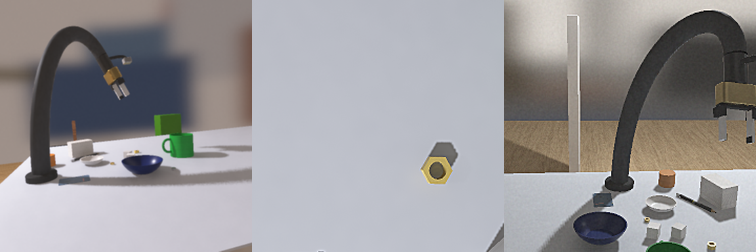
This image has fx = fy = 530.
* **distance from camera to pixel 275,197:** 39.1 cm
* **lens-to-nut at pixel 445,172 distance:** 39.5 cm
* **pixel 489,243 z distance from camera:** 40.4 cm
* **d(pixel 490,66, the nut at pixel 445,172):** 8.9 cm
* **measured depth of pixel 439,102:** 40.4 cm
